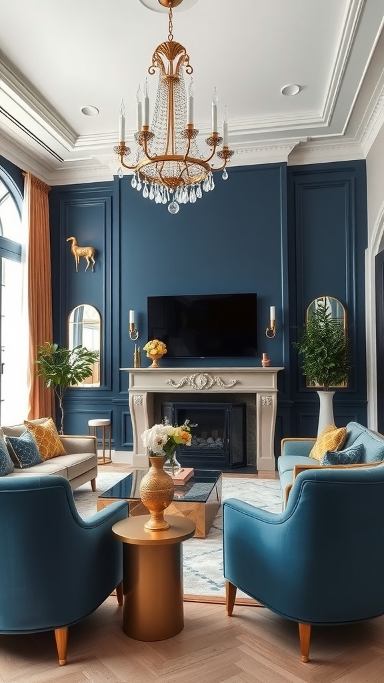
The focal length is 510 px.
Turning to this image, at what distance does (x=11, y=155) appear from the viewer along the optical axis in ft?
19.2

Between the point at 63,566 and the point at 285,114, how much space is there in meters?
5.04

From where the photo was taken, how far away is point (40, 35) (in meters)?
4.07

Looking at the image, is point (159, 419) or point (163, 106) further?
point (159, 419)

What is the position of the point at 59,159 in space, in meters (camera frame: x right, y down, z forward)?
(-1.65, -2.26, 6.31)

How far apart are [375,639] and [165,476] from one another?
1192 millimetres

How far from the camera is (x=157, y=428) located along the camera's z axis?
246 cm

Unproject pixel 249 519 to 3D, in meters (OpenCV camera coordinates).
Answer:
(0.26, 0.82, 2.35)

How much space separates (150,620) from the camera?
2285 mm

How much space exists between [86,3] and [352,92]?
2.56 meters

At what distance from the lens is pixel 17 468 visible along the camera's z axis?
3.96 meters

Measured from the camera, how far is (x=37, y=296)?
630cm

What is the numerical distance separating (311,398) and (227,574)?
3.78 metres

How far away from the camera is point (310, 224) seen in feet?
20.1

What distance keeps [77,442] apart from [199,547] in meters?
1.85

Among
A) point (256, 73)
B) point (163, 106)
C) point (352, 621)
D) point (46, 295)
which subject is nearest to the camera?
point (352, 621)

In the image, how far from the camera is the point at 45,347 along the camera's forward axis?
6.31 meters

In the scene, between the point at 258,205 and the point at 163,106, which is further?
the point at 258,205

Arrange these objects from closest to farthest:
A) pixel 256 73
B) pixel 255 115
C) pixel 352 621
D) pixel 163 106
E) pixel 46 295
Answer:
pixel 352 621 < pixel 163 106 < pixel 256 73 < pixel 255 115 < pixel 46 295

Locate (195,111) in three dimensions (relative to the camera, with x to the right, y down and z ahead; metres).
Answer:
(0.04, -2.44, 5.43)

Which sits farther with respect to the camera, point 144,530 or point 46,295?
point 46,295

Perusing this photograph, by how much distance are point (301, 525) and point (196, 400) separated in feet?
13.1

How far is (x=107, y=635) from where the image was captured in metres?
2.35
